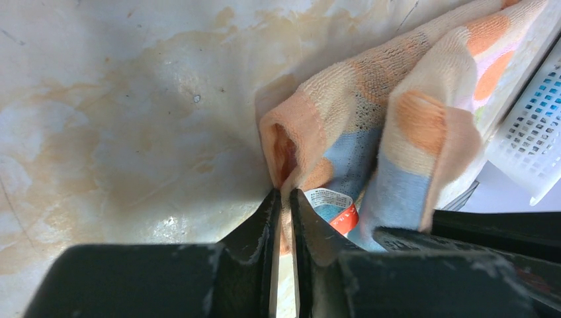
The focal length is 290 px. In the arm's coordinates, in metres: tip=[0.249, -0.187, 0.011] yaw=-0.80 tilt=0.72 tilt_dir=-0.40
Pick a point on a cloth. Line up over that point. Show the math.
Cloth: pixel (324, 128)
Where the gripper would land: (285, 196)
Error right in the image ≈ 0.004 m
Error up in the image ≈ 0.046 m
Image right, in the arm's axes = (cos(yaw), sin(yaw)) = (cos(-0.80), sin(-0.80)) = (0.697, -0.717)
Image up, in the arm's axes = (-sin(yaw), cos(yaw)) = (0.717, 0.697)
Move = error right * image right + error up * image up = 0.004 * (0.697, -0.717) + 0.046 * (0.717, 0.697) = (0.036, 0.029) m
New position = tip + move = (0.249, -0.187) + (0.036, 0.029) = (0.285, -0.158) m
Length of the move = sqrt(0.036^2 + 0.029^2) = 0.046 m
Lined up before moving (within 0.02 m)? 0.046 >= 0.02, so no
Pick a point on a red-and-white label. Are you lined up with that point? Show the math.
Red-and-white label: pixel (341, 202)
Where the gripper would land: (285, 196)
Error right in the image ≈ 0.025 m
Error up in the image ≈ -0.006 m
Image right, in the arm's axes = (cos(yaw), sin(yaw)) = (cos(-0.80), sin(-0.80)) = (0.697, -0.717)
Image up, in the arm's axes = (-sin(yaw), cos(yaw)) = (0.717, 0.697)
Move = error right * image right + error up * image up = 0.025 * (0.697, -0.717) + (-0.006) * (0.717, 0.697) = (0.013, -0.022) m
New position = tip + move = (0.249, -0.187) + (0.013, -0.022) = (0.262, -0.209) m
Length of the move = sqrt(0.013^2 + (-0.022)^2) = 0.026 m
Lined up (within 0.02 m)? 0.026 >= 0.02, so no
